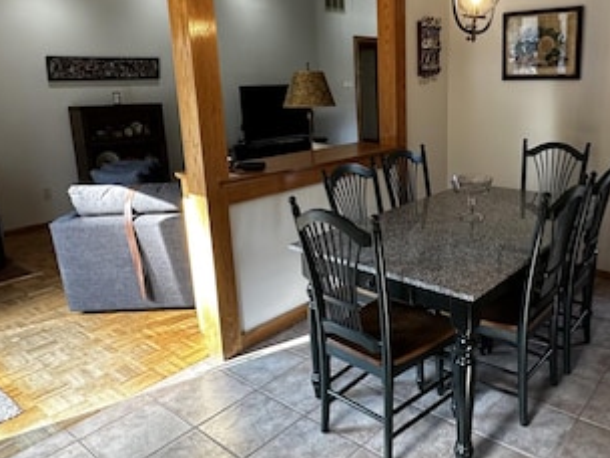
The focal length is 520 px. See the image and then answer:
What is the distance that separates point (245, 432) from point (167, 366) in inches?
31.5

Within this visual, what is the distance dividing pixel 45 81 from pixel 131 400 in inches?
170

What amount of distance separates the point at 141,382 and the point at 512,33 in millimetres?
3140

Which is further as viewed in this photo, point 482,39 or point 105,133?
point 105,133

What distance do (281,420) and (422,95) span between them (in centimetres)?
243

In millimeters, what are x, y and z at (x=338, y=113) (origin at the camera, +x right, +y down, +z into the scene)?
(537, -1656, 7311)

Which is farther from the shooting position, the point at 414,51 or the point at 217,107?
the point at 414,51

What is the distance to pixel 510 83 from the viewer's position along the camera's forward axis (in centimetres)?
351

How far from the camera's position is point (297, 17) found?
692cm

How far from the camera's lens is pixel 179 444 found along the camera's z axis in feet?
7.61

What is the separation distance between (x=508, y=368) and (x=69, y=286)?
2.78 meters

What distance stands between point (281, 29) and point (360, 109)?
1.45 meters

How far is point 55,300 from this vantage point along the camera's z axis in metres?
4.10

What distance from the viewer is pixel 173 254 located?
11.5 feet

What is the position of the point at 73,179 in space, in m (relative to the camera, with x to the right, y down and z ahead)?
(-2.38, -0.57, 6.20)

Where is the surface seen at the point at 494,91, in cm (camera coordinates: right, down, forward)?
(143, -103, 363)

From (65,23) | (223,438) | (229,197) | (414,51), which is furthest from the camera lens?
(65,23)

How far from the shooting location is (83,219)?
3.57m

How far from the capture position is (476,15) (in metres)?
2.24

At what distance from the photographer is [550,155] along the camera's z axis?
3.39 m

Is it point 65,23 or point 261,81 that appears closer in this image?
point 65,23

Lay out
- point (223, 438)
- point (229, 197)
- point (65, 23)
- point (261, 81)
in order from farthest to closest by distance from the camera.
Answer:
point (261, 81), point (65, 23), point (229, 197), point (223, 438)

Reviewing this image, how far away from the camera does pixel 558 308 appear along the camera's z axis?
2.24 m
